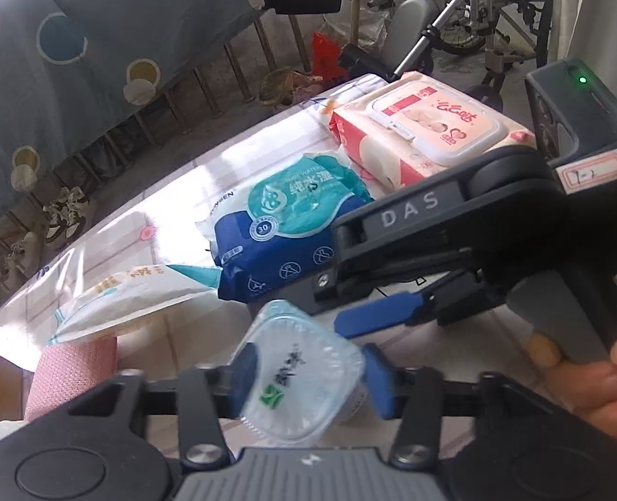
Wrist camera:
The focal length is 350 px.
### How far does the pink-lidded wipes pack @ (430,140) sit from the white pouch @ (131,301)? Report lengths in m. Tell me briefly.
My estimate is 0.238 m.

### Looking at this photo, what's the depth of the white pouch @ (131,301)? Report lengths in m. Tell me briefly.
Looks like 0.212 m.

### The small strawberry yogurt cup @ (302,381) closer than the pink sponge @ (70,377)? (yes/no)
Yes

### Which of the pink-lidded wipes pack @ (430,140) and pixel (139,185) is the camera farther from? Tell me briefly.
Pixel (139,185) is the farther one.

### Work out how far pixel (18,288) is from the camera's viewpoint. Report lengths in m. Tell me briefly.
The depth is 1.013 m.

